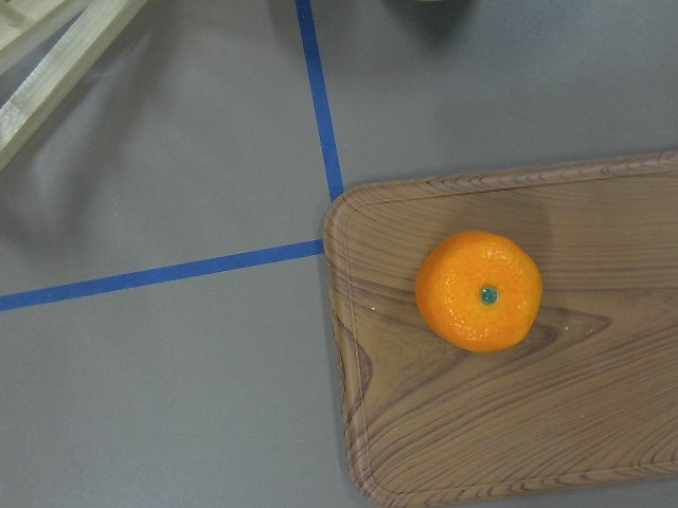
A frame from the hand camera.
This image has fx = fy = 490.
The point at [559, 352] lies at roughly thirty-two centimetres from the camera.
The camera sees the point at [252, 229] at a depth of thirty-three centimetres.
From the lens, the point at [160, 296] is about thirty-three centimetres away.
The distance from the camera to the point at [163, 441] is thirty-three centimetres.
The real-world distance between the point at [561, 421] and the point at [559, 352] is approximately four centimetres.
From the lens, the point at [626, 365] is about thirty-two centimetres away.
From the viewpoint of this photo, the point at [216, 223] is thirty-three centimetres away.
